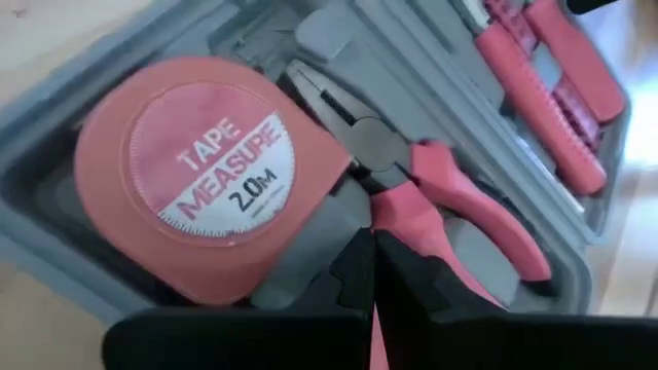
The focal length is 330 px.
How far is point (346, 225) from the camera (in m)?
0.10
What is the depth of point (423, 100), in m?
0.13
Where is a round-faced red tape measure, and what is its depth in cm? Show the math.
Location: (211, 168)
Edge pixels: (105, 97), (290, 238)
Apparent span = sqrt((290 - 105)^2 + (238 - 97)^2) = 233 px
Actual span ≈ 5.5 cm
Distance from the camera = focal length * actual span / apparent span = 330 * 5.5 / 233 = 7.8 cm
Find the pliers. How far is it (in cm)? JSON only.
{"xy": [412, 179], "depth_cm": 12.0}
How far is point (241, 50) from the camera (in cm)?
10.4
